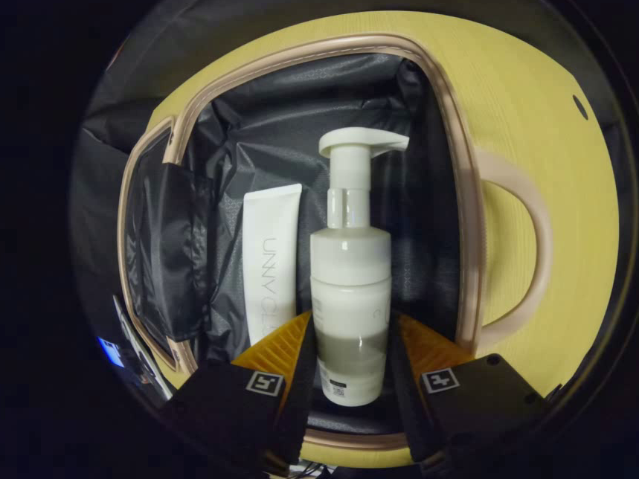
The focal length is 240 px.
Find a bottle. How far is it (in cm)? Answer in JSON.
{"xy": [352, 243], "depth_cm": 10.5}
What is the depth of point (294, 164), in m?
0.213
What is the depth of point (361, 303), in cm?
10.6
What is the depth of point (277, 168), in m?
0.219
